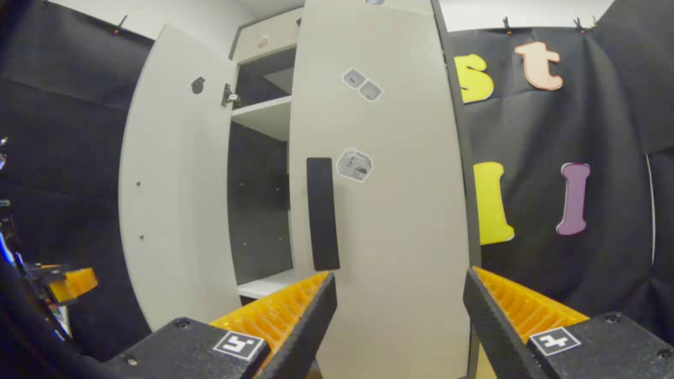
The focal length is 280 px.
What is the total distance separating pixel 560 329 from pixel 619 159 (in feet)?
3.489

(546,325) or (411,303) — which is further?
(411,303)

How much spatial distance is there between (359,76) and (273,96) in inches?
17.33

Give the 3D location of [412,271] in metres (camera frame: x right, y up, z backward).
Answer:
(0.109, -0.142, -0.386)

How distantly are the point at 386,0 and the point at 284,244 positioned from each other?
0.776m

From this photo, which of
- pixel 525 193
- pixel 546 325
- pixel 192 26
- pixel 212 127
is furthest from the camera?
pixel 192 26

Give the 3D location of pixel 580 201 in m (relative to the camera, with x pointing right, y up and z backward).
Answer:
(0.833, -0.074, -0.671)

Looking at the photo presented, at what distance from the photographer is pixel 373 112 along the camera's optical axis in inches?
15.29

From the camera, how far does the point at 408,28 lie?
40.1 centimetres

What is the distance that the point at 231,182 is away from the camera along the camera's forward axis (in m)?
0.603

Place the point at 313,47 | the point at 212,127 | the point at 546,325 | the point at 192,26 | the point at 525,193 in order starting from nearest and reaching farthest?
the point at 546,325 → the point at 313,47 → the point at 212,127 → the point at 525,193 → the point at 192,26

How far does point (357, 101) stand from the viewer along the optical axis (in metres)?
0.385

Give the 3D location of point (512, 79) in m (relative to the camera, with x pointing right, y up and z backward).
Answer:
(0.644, 0.465, -0.791)

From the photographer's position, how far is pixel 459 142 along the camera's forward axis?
394 mm

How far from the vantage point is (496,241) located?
2.580 ft

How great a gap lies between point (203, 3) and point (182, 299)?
1943mm

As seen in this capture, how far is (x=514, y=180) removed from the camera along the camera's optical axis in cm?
77.0

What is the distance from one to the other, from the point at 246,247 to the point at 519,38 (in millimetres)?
1308

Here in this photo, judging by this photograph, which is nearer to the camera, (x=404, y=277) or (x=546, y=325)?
(x=546, y=325)

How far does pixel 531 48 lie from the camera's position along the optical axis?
0.751 m

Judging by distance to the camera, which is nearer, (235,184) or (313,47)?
(313,47)

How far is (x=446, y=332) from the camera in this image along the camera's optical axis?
15.11 inches

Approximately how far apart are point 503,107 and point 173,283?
111.4 centimetres
